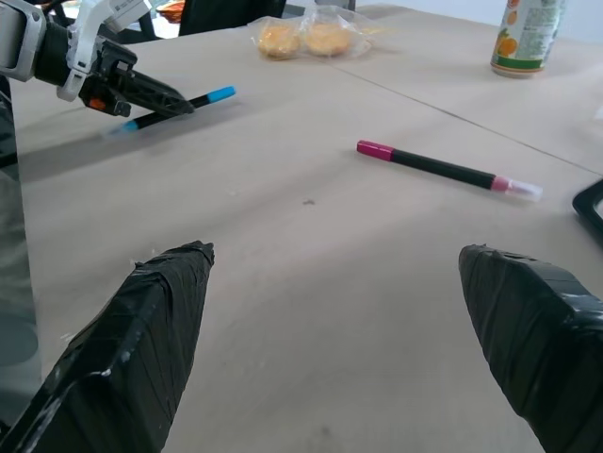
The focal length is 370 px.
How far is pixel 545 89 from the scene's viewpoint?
404 mm

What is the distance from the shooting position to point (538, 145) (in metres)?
0.301

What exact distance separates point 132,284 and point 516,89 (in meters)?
0.464

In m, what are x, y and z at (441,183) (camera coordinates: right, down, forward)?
(0.103, -0.030, 0.265)

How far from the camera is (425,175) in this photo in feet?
0.901

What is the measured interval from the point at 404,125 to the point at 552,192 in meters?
0.136

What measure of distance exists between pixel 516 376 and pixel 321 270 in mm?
132

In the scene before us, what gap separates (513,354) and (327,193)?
0.193m

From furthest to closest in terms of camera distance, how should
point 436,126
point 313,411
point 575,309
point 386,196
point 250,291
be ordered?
point 436,126 > point 386,196 > point 250,291 > point 313,411 > point 575,309

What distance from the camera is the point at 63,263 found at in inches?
8.46

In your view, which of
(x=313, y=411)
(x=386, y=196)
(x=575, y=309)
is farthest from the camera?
(x=386, y=196)

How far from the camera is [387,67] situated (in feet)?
1.557

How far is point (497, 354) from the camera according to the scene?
8.0cm

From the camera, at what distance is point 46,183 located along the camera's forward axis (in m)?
0.284

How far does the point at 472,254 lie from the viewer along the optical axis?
0.313 ft

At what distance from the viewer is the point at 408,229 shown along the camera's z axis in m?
0.225

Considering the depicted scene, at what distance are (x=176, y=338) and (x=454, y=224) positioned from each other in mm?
197

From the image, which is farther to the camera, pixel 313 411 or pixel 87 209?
pixel 87 209

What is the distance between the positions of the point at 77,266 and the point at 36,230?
54 millimetres

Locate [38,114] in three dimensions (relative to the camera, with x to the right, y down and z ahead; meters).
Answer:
(-0.276, -0.119, 0.390)

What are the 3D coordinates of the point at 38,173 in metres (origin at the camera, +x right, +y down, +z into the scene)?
(-0.209, -0.043, 0.295)

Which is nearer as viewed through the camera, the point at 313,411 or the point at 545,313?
the point at 545,313

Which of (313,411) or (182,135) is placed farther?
(182,135)
